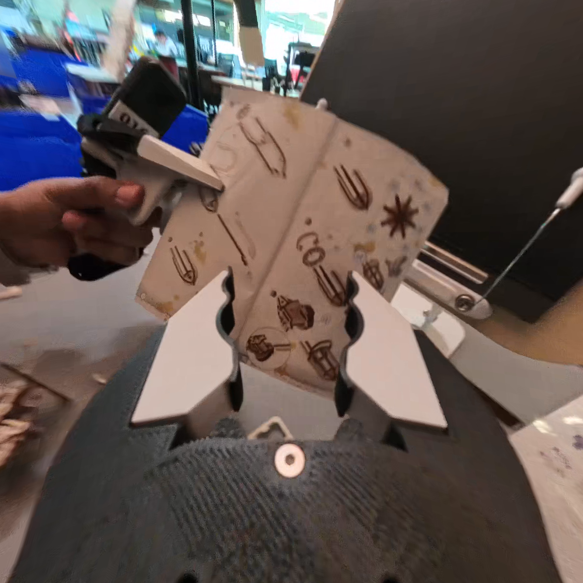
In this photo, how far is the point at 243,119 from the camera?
160 mm

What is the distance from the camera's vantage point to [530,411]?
26.6 centimetres

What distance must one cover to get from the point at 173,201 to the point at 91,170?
10.0 centimetres

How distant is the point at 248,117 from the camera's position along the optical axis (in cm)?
15.9

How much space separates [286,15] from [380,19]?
6.197m

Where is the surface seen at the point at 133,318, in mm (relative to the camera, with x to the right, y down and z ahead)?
(-188, 32, 290)

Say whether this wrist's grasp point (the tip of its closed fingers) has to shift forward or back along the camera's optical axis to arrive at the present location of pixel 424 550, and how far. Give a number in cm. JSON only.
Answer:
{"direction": "back", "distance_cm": 11.3}

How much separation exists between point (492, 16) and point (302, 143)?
0.162m

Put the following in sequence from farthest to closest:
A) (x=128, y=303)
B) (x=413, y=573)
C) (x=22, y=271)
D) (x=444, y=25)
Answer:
(x=128, y=303) → (x=22, y=271) → (x=444, y=25) → (x=413, y=573)

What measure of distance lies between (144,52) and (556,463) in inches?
188.73

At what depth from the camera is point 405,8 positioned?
203 mm

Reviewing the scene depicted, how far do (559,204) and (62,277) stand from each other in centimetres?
48.7

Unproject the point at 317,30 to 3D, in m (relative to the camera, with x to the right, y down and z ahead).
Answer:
(0.463, -4.705, 4.410)

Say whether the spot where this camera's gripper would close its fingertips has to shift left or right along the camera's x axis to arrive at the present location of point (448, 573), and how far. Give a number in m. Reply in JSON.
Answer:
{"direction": "right", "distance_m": 0.024}

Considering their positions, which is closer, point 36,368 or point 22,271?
point 22,271

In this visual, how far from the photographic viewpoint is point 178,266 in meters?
0.170

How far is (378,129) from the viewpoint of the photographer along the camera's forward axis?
0.698ft

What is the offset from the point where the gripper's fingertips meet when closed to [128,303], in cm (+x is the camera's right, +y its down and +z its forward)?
(-20.4, 3.0, 15.2)

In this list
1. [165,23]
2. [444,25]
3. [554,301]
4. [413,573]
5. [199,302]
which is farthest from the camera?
[165,23]

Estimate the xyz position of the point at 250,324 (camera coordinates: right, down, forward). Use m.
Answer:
(-0.027, 0.021, 0.158)

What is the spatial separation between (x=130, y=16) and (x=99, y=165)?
3.357ft

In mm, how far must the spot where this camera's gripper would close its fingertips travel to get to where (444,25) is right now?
221

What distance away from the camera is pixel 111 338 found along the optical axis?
0.267 meters

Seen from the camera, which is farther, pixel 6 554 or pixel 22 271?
pixel 22 271

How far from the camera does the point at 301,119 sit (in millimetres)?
150

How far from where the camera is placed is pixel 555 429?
10.00 inches

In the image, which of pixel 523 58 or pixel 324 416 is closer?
pixel 523 58
